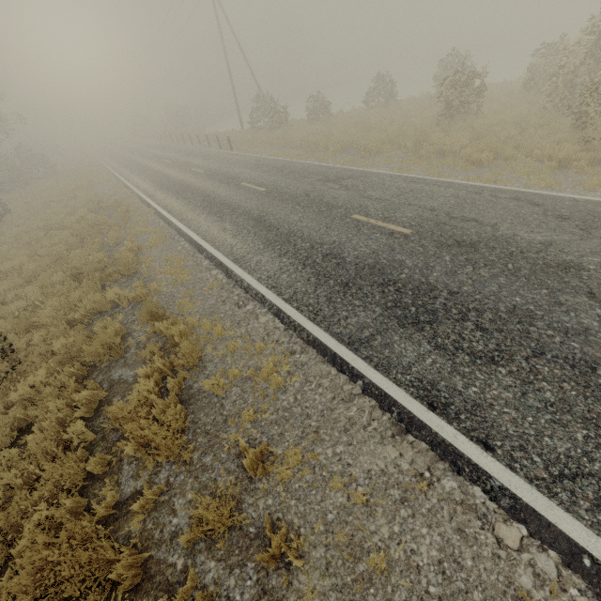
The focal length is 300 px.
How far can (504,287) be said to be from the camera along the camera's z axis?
203 inches

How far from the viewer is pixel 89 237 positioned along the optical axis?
12.2m

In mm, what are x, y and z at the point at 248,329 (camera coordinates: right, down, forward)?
(-1056, 580, 6086)

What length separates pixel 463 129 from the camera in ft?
46.0

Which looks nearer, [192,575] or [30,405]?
[192,575]

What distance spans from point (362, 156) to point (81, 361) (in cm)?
1350

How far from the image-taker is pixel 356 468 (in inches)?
143

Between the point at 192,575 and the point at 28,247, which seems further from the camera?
the point at 28,247

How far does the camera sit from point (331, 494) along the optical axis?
3.47m

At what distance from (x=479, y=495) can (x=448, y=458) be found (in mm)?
417

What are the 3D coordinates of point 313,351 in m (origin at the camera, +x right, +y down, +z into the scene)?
(0.22, 0.89, 5.21)

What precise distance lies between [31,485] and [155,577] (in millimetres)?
2828

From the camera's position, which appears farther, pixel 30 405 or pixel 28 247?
pixel 28 247

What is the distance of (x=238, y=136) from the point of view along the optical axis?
27.8 m

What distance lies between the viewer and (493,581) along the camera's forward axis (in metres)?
2.68

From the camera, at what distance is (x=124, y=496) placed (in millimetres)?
4000

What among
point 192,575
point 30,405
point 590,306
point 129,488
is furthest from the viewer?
point 30,405

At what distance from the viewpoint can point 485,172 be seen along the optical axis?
393 inches

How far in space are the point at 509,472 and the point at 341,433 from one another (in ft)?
6.10

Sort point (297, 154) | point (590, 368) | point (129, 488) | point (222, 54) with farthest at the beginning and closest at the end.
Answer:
point (222, 54)
point (297, 154)
point (129, 488)
point (590, 368)

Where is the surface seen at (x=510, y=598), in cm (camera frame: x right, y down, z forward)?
(180, 256, 258)

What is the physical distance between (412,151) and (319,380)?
40.3 feet
